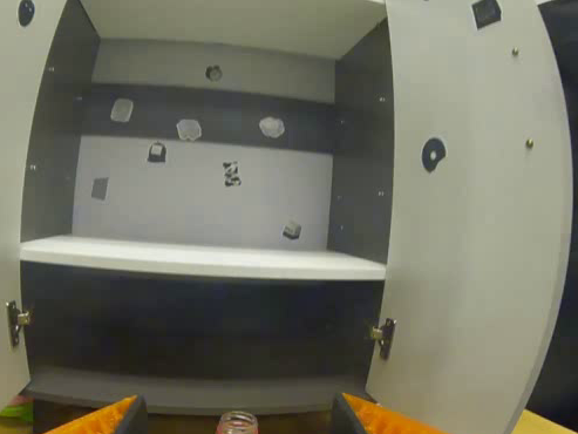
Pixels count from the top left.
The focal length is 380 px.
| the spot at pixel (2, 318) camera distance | 11.5 inches |
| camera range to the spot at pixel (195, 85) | 26.2 inches |
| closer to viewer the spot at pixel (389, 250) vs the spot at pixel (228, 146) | The spot at pixel (389, 250) |
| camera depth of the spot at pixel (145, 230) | 25.5 inches |
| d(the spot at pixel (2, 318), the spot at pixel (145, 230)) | 14.5 inches |
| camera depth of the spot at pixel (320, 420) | 21.6 inches |
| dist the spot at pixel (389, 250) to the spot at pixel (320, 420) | 14.0 inches |
